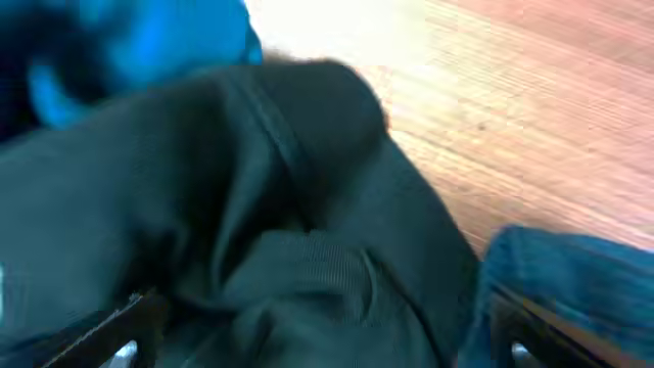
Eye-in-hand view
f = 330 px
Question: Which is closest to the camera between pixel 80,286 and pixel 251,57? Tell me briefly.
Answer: The nearer to the camera, of pixel 80,286 and pixel 251,57, is pixel 80,286.

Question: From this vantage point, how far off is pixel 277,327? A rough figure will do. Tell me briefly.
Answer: Relative to the camera, pixel 277,327 sits at a depth of 120 millimetres.

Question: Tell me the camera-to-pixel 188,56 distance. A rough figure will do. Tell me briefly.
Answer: From the lens, pixel 188,56 is about 123 millimetres away.

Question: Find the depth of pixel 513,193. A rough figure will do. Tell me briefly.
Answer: In this image, the depth of pixel 513,193 is roughly 163 millimetres.

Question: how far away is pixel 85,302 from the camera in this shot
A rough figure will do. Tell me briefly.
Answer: From the viewpoint of this photo, pixel 85,302 is 91 millimetres away.

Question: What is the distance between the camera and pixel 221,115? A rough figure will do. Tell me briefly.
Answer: From the lens, pixel 221,115 is about 109 millimetres away.

